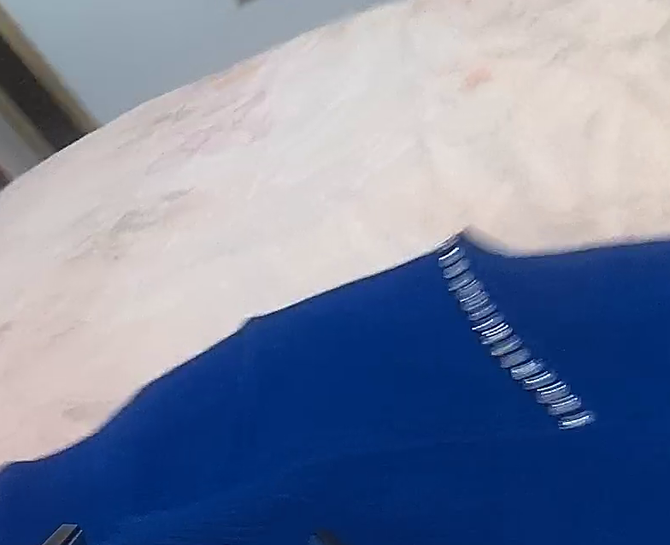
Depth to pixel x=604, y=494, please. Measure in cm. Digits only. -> 16.4
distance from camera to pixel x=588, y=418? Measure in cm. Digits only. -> 18.5
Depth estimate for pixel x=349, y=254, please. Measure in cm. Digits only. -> 30.1
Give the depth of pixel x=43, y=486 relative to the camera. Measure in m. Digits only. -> 0.255
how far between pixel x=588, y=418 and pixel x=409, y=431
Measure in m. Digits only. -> 0.061
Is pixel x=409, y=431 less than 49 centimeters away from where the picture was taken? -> Yes.
